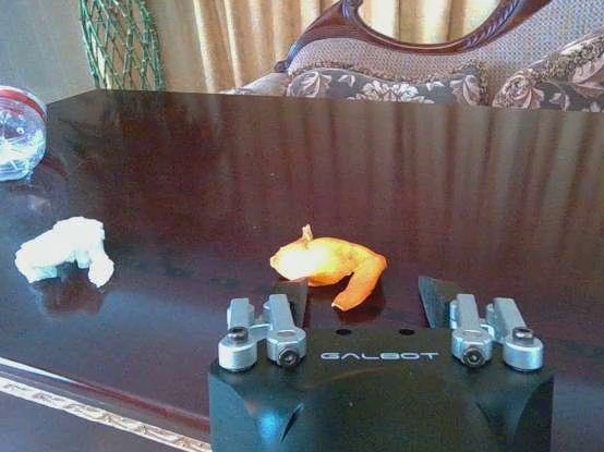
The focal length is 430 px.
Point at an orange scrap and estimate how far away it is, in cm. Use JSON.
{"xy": [328, 261], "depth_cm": 22.3}
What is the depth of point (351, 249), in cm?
23.4
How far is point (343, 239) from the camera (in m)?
0.27
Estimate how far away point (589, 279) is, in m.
0.23
